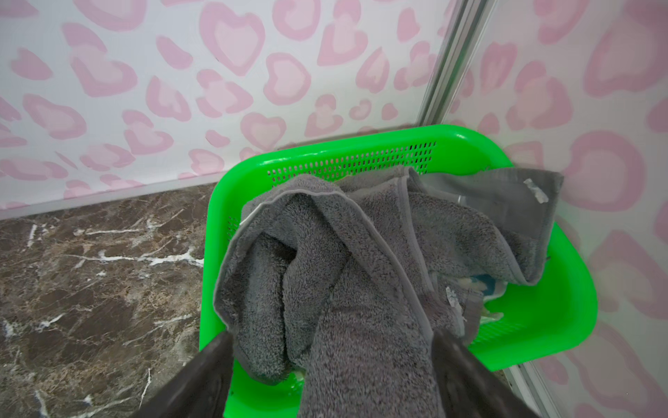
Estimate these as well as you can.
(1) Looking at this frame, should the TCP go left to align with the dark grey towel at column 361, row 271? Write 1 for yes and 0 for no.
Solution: 0
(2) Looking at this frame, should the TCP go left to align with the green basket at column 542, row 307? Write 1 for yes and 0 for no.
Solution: 0
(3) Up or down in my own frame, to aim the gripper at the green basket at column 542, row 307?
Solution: down
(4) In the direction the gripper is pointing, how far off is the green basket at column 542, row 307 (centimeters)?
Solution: 11.2 centimeters
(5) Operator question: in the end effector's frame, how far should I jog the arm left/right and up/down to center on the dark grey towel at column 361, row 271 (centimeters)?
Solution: 2.9 centimeters to the right; 5.4 centimeters down
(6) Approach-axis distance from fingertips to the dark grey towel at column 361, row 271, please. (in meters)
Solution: 0.103 meters
